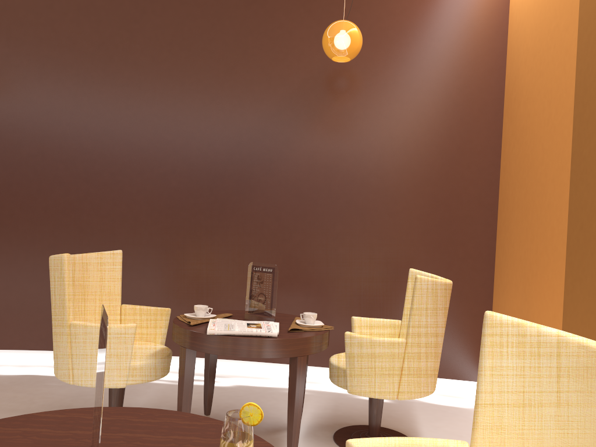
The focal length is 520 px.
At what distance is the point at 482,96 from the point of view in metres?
4.22

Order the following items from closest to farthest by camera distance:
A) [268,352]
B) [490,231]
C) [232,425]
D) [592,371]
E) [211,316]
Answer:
[232,425] → [592,371] → [268,352] → [211,316] → [490,231]

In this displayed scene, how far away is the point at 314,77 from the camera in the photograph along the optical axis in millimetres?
4374

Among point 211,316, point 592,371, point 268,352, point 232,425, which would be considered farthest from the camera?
point 211,316

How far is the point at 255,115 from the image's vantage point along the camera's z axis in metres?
4.39

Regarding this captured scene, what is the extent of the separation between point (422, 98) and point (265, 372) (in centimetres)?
266

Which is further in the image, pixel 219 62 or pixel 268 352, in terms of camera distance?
pixel 219 62

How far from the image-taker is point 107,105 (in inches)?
171

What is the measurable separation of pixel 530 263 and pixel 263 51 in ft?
8.92

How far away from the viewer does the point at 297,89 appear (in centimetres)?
438

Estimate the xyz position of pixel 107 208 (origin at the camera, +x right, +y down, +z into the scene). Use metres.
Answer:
(-1.60, -0.12, 4.33)

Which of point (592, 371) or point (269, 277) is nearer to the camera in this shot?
point (592, 371)

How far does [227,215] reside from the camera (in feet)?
14.4

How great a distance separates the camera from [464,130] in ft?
13.9

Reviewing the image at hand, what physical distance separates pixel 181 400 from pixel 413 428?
1565 millimetres

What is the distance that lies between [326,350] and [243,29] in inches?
110

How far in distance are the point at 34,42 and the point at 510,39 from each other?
12.7 ft

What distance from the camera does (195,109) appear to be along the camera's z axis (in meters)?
4.40

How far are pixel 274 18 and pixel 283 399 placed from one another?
3098 millimetres

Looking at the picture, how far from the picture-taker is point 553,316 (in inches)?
110

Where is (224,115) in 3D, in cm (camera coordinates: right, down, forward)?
(-62, -92, 440)

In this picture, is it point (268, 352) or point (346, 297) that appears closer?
point (268, 352)

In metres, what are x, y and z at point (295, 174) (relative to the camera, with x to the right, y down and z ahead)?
(-0.02, -0.42, 4.36)
